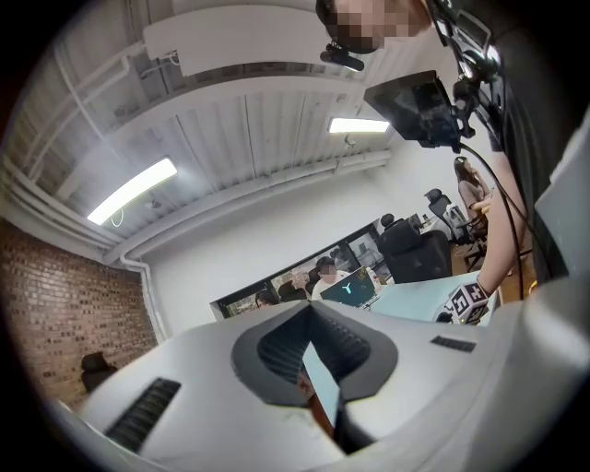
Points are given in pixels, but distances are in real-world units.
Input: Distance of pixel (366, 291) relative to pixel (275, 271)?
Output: 1.48 meters
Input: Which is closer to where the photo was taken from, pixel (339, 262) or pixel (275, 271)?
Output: pixel (275, 271)
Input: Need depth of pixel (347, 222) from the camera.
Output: 2.52 meters
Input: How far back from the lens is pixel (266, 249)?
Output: 2.15 meters
